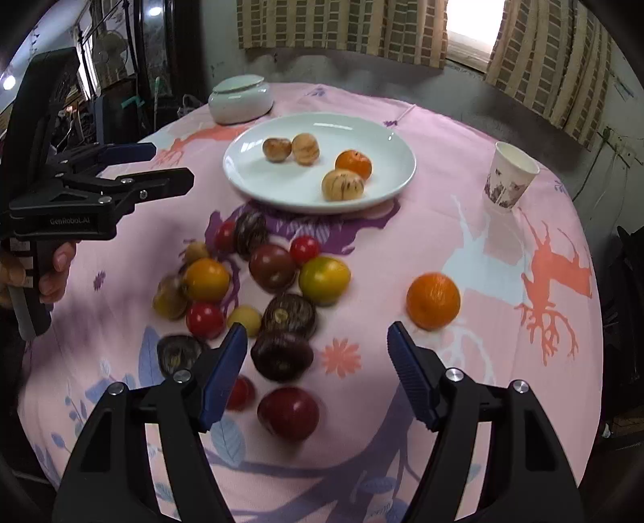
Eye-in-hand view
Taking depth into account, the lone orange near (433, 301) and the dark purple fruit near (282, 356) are 11.6 cm apart.
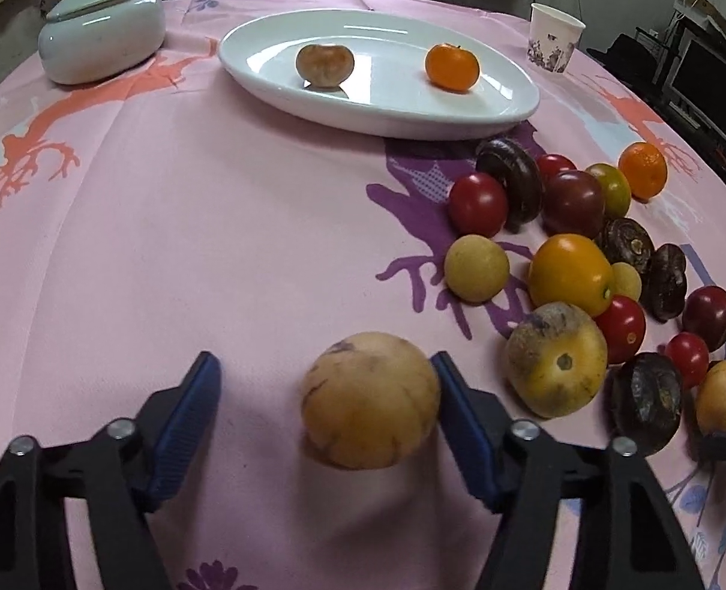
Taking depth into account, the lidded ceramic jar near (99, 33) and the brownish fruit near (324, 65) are 20.8 cm apart.
